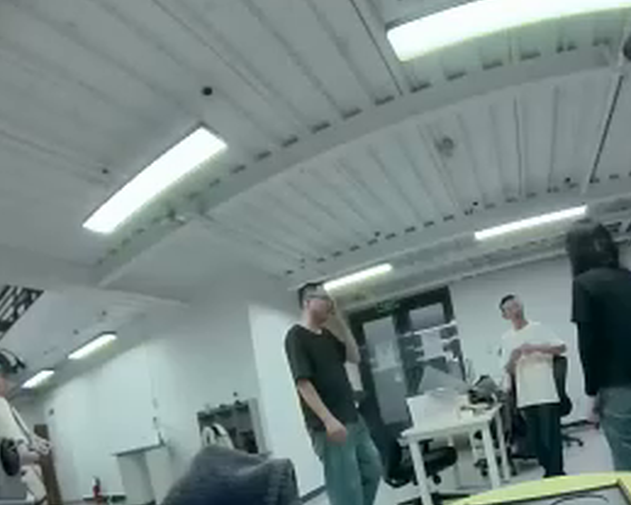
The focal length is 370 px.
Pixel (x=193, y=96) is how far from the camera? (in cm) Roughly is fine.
around 254cm
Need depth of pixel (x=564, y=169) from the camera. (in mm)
around 3517mm
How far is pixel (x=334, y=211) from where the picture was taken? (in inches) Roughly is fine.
around 161in
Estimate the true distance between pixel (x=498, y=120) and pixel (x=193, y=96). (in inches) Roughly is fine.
around 88in
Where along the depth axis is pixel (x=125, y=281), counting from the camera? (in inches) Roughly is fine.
around 184in
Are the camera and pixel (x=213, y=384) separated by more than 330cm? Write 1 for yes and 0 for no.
1
